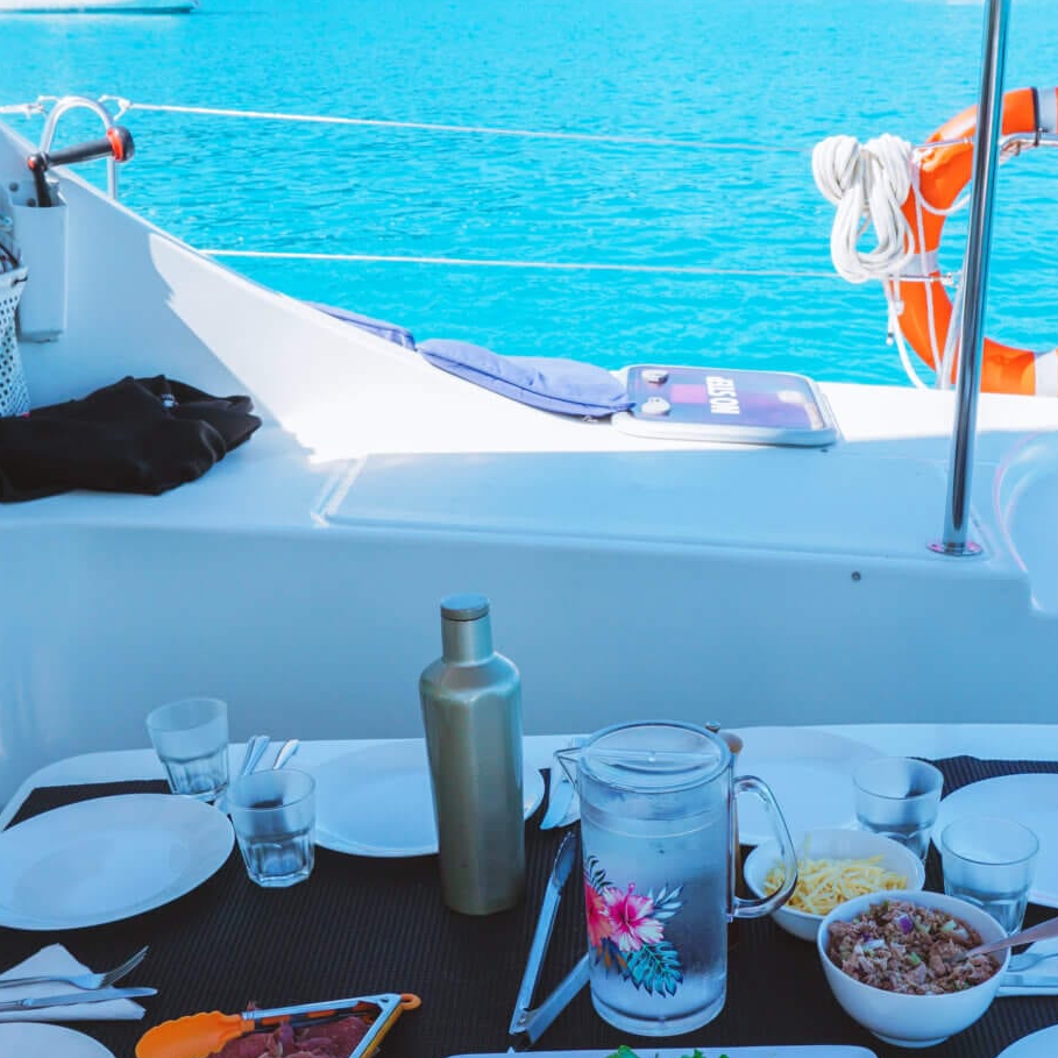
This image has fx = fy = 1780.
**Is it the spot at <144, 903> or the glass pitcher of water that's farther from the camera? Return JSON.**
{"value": "spot at <144, 903>"}

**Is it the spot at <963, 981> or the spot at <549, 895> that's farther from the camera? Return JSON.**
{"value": "spot at <549, 895>"}

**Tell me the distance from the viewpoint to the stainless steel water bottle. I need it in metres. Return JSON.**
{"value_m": 1.4}

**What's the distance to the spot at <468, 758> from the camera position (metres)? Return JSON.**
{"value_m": 1.4}

